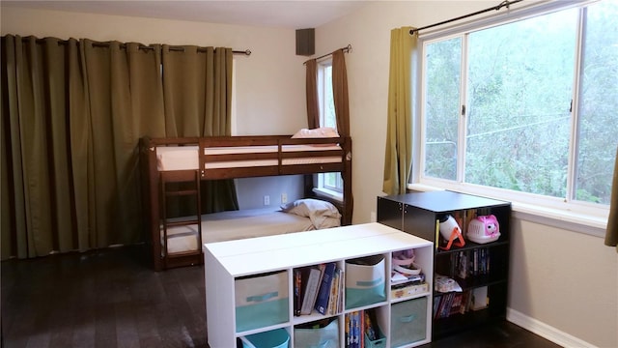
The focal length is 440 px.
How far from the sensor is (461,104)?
3166 millimetres

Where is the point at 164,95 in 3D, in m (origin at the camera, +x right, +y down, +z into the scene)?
(-1.45, -0.79, 4.45)

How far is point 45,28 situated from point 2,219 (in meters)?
1.79

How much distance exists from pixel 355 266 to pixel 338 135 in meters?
2.27

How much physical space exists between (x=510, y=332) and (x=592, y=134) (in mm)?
1212

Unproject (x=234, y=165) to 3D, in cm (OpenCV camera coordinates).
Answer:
(-65, -7, 385)

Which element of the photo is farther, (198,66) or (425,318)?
(198,66)

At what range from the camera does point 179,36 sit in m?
4.59

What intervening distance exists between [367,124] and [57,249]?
3.17 meters

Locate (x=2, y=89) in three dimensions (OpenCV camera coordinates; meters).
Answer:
(-2.69, -0.74, 3.88)

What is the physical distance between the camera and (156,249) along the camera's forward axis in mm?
3680

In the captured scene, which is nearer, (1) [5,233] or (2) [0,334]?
(2) [0,334]

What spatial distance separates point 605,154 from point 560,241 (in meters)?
0.52

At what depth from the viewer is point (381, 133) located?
3.90m

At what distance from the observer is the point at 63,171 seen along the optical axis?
13.6 ft

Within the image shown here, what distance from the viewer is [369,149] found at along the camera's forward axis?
410 cm

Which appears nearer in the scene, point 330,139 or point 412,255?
point 412,255

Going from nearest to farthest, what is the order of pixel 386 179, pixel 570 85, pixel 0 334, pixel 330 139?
pixel 0 334 → pixel 570 85 → pixel 386 179 → pixel 330 139

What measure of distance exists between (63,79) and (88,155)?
73cm

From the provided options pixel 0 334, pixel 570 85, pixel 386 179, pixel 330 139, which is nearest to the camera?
pixel 0 334

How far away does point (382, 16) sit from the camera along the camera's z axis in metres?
3.79

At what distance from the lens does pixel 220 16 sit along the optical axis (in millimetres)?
4449

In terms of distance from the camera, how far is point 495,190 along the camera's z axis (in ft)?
9.55
